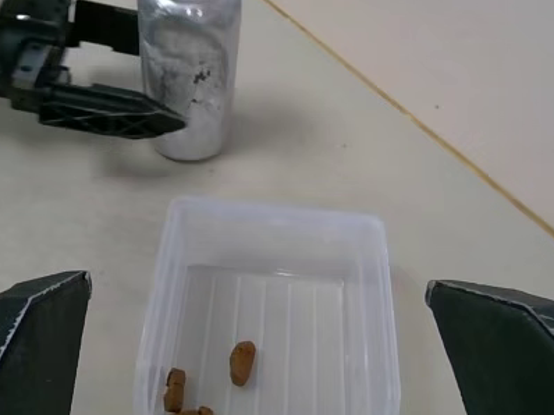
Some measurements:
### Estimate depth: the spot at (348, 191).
Roughly 0.314 meters.

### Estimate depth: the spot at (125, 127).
Roughly 0.279 meters.

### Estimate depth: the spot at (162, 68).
Roughly 0.287 meters.

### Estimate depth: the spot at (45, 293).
Roughly 0.077 meters.

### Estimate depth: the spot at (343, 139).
Roughly 0.341 meters.

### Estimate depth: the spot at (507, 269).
Roughly 0.296 meters.

